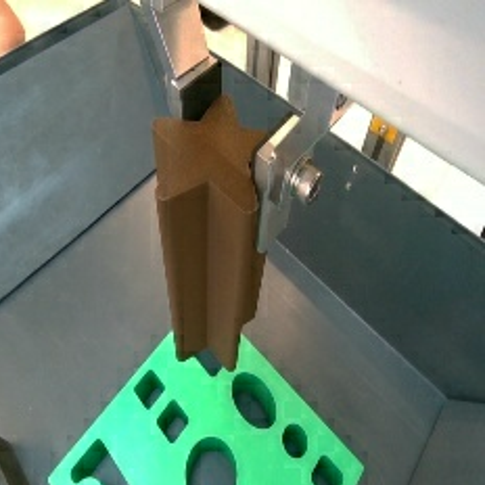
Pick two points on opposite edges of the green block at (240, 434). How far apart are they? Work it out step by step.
True span ~ 26.7 cm
Edges: (84, 434), (335, 434)
Span in pixels = 335 - 84 = 251 px
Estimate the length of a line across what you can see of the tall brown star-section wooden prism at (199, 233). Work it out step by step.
True span ~ 3.5 cm
Edges: (161, 236), (255, 231)
Span in pixels = sqrt((255 - 161)**2 + (236 - 231)**2) = 94 px
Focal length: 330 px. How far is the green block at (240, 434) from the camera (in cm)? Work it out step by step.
Distance = focal length * true span / span in pixels = 330 * 26.7 / 251 = 35.1 cm
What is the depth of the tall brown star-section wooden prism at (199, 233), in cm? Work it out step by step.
Distance = focal length * true span / span in pixels = 330 * 3.5 / 94 = 12.3 cm
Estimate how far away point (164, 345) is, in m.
0.390
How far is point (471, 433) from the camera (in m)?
0.355
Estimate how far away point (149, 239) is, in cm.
52.3
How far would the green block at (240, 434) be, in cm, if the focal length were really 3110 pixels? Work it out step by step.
Distance = focal length * true span / span in pixels = 3110 * 26.7 / 251 = 330.8 cm
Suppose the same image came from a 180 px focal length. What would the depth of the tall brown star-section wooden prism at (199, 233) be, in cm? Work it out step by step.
Distance = focal length * true span / span in pixels = 180 * 3.5 / 94 = 6.7 cm
